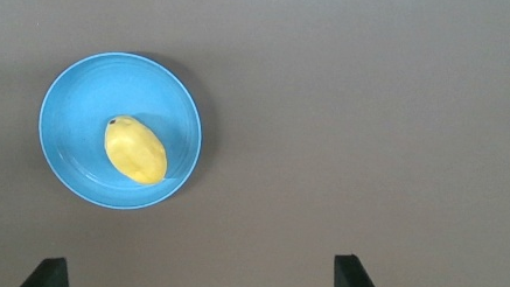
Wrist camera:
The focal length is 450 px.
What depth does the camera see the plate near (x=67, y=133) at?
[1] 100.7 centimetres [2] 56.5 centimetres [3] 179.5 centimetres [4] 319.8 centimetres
[2] 56.5 centimetres
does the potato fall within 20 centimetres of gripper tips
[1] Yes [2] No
[2] No
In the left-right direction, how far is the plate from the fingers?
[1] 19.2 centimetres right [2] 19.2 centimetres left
[2] 19.2 centimetres left
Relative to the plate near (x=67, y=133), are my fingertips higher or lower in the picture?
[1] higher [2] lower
[2] lower
